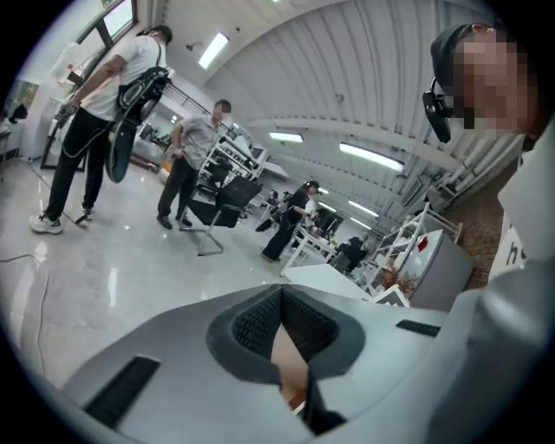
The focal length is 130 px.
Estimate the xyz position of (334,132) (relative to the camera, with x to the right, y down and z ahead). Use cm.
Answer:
(115.6, -186.4, 236.9)

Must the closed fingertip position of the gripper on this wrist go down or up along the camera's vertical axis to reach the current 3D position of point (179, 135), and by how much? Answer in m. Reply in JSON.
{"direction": "up", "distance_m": 0.885}

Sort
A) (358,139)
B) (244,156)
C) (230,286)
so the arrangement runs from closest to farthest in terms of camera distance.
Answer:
(230,286) < (358,139) < (244,156)

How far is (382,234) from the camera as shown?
13.344 ft

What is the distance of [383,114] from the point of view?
4.294ft

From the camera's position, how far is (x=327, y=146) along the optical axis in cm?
298.3

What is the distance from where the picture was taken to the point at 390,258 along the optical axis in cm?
194.6

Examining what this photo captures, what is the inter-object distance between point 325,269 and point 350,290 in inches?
7.06

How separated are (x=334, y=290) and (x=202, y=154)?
161.2cm

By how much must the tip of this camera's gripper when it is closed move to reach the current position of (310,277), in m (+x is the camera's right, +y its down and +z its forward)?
(0.107, 0.162, 0.346)

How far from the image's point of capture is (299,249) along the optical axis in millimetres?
1881

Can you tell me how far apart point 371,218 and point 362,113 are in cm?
367.7

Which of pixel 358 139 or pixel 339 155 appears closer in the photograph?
pixel 358 139

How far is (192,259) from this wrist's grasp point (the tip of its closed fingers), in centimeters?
139.6

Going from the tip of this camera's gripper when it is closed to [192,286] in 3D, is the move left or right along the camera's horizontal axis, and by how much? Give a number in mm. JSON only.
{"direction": "left", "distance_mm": 706}

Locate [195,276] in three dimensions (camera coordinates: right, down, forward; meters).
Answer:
(-0.740, 0.496, 0.989)

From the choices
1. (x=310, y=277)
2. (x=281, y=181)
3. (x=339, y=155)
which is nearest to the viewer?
(x=310, y=277)

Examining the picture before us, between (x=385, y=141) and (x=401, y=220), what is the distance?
11.447ft

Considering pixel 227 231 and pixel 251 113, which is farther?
pixel 251 113

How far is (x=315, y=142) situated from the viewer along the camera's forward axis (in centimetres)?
312.8

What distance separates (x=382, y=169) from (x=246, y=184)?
2.991m

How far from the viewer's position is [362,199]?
4.307 meters

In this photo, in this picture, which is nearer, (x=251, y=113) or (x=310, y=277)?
(x=310, y=277)

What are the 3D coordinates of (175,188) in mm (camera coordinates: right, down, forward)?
(-1102, -332, 1160)

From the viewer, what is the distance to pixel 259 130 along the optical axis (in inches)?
155.39

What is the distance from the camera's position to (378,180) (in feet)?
9.584

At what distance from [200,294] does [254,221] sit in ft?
11.795
